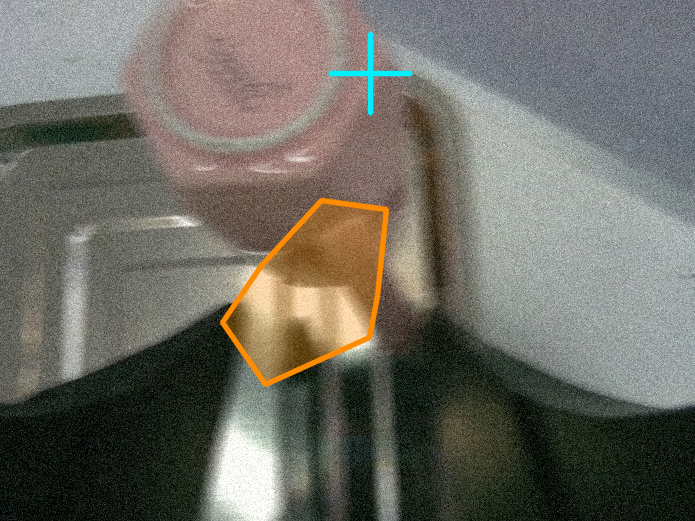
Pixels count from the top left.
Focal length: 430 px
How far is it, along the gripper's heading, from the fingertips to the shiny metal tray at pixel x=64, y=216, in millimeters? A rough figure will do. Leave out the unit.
77

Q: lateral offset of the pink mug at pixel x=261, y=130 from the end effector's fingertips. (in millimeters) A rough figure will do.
13 left

